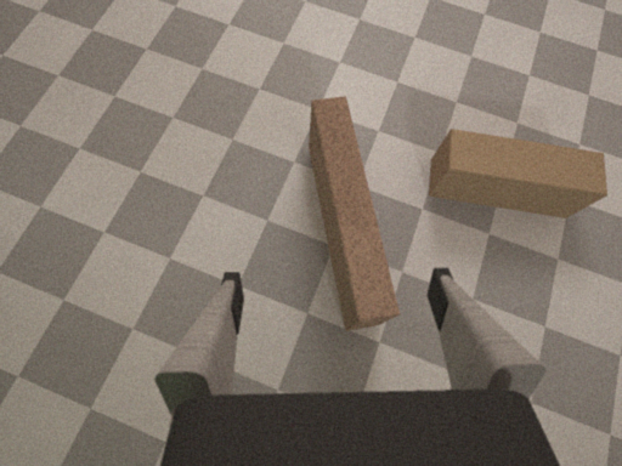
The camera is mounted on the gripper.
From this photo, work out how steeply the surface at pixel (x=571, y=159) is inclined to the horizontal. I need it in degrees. 0°
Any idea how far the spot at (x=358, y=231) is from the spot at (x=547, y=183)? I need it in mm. 133 mm
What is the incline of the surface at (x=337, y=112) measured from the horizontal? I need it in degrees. 0°
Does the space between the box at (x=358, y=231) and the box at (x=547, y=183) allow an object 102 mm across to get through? no
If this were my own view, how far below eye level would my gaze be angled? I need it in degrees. 71°
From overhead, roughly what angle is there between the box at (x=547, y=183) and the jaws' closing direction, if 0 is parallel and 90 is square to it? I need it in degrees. 10°
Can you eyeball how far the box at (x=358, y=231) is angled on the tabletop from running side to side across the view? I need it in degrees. 80°
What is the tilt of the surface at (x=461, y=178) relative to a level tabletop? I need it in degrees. 90°
